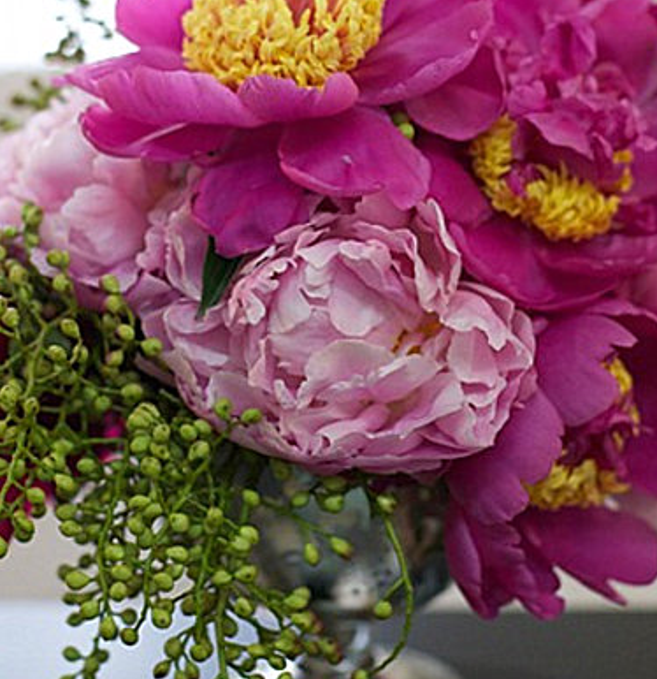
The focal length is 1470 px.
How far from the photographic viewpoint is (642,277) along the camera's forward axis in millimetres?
641

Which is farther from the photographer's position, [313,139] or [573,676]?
[573,676]

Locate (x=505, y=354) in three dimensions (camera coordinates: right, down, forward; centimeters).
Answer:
(7, 1, 54)

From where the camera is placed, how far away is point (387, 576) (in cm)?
67

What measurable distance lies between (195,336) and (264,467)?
3.2 inches

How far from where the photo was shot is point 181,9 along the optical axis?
0.60 metres

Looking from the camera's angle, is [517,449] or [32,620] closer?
[517,449]

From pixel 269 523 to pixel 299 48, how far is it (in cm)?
22

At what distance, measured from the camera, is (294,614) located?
53cm

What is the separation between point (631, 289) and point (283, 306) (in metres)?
0.18

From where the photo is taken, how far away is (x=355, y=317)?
0.53m

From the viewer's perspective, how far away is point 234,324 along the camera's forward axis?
54 centimetres

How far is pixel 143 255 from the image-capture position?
571 mm

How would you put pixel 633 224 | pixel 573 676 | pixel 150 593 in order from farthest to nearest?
pixel 573 676 > pixel 633 224 > pixel 150 593

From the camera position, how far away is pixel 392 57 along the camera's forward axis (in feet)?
1.89

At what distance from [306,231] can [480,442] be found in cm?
10

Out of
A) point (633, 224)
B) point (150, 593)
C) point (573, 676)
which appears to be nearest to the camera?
point (150, 593)

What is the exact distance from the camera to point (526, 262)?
22.8 inches

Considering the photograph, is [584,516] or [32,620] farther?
[32,620]

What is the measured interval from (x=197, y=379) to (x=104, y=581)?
8 centimetres

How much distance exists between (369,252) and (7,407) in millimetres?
140

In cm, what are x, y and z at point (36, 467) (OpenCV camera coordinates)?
(-11, 5, 55)

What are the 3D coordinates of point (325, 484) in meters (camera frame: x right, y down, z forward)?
(0.00, 0.06, 0.56)
